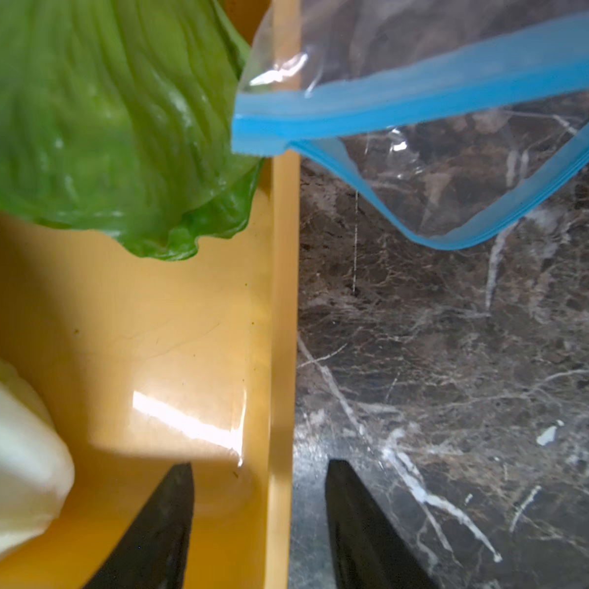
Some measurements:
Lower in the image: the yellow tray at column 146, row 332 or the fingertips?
The fingertips
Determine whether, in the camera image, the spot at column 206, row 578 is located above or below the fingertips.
Below
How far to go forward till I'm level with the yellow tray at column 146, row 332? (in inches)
3.6 inches
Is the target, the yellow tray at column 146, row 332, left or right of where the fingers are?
Left
